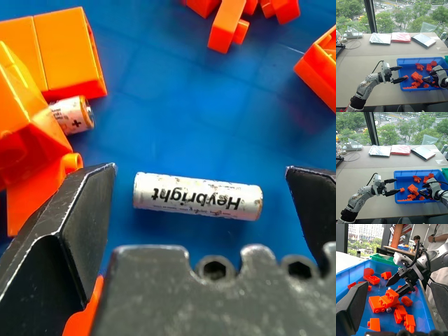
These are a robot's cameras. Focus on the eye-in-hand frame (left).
Measured from the camera, the battery at (199, 197) is 10.5 cm away.
Measured from the camera, the surface at (88, 288) is 7.2 cm away.
Measured from the camera, the surface at (41, 235) is 6.0 cm away.
Measured from the camera, the surface at (320, 26) is 13.3 cm away.
Measured from the camera, the surface at (74, 34) is 11.6 cm away.
Measured from the camera, the surface at (22, 192) is 10.4 cm away.
